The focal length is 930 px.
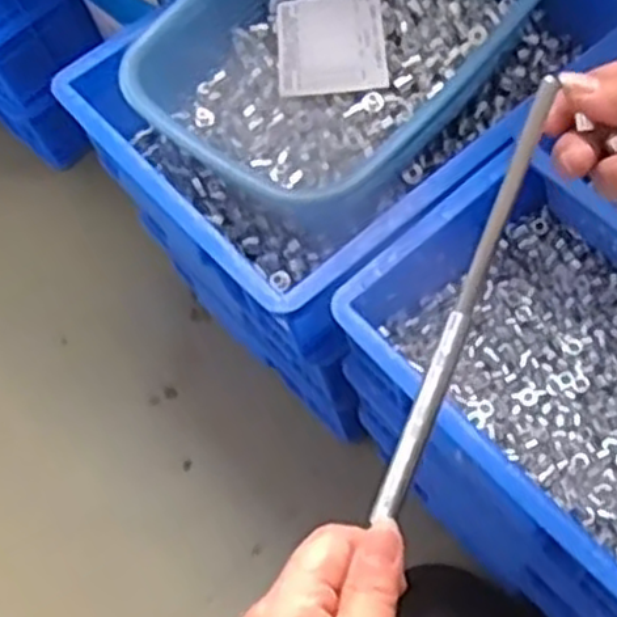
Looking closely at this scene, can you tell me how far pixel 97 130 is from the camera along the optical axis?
750 millimetres

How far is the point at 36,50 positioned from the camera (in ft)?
3.271

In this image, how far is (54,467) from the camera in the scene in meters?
0.957

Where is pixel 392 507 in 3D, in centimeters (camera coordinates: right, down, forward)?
(3.6, 8.5, 39.7)

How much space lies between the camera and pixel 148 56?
0.770 metres

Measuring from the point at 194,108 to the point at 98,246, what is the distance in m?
0.313

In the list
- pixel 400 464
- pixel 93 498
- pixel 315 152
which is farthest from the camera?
pixel 93 498

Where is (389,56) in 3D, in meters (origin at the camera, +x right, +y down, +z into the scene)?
(0.069, -0.214, 0.774)

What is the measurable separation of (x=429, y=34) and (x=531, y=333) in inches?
10.81

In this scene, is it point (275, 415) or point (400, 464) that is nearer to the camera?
point (400, 464)

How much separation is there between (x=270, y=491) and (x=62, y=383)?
251 mm

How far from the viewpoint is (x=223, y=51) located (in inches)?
32.30

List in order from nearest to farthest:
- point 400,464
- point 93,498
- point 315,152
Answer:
point 400,464 → point 315,152 → point 93,498

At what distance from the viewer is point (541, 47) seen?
801 mm

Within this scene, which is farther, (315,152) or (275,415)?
(275,415)

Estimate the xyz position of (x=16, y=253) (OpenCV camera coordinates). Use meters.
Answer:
(-0.329, -0.064, 1.085)

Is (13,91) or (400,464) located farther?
(13,91)

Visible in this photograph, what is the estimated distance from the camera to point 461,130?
779 mm

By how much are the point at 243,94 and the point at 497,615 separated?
48.5 cm

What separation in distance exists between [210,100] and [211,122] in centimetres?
2.9

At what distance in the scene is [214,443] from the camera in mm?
956

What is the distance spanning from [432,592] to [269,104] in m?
0.439

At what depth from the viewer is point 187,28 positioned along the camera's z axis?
0.801m
